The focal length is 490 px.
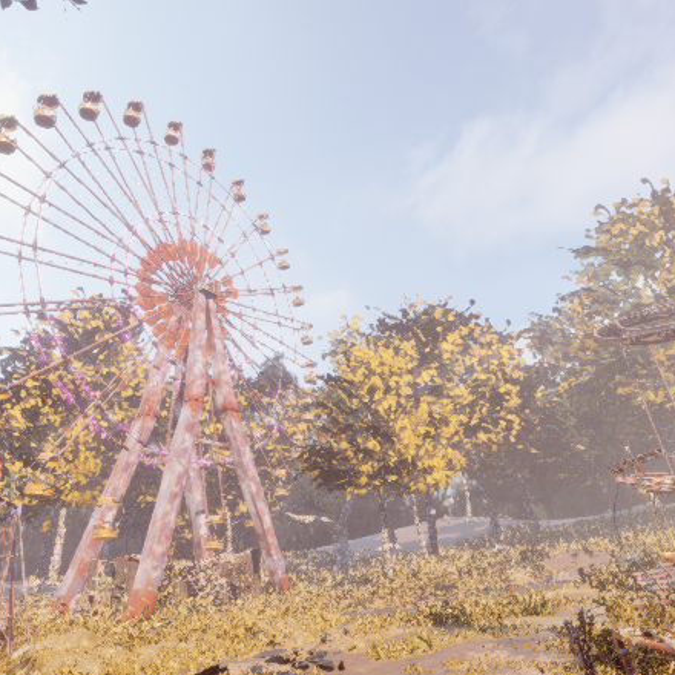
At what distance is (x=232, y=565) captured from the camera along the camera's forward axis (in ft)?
137

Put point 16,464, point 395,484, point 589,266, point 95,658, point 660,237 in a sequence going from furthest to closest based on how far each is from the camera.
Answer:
point 589,266
point 660,237
point 395,484
point 16,464
point 95,658

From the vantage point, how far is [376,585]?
122 feet

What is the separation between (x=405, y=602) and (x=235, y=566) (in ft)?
49.1

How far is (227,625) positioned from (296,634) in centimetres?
345

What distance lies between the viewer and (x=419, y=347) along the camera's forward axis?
57.3 meters

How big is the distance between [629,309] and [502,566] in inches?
1942

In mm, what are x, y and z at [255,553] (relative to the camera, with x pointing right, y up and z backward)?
(-7477, -19092, -44882)

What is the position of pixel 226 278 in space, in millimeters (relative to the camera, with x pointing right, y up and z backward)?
(-12456, 6649, -53496)

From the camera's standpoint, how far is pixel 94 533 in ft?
111

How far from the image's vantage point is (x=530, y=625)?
17338 mm

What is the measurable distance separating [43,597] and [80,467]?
14001 mm

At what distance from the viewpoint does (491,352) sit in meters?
81.4

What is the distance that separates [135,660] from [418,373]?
46972 mm

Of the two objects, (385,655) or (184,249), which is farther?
(184,249)

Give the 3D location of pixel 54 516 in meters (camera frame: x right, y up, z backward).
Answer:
(-37.44, -23.37, -64.48)

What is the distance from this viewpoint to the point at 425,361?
189 ft

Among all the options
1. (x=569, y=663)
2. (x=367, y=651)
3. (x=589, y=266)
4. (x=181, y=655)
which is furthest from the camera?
(x=589, y=266)

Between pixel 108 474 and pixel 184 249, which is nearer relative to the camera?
pixel 184 249

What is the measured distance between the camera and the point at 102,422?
6527cm

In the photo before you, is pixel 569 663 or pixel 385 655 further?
pixel 385 655

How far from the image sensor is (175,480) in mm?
35928

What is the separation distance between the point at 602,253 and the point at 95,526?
218 feet
